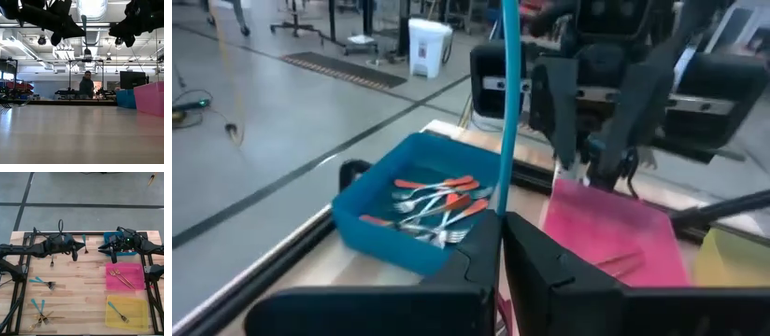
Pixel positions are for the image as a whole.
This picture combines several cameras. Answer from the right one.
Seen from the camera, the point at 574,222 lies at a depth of 529mm.
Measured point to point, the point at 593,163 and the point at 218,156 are 2224mm apart.
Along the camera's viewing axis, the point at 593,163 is 557mm out.
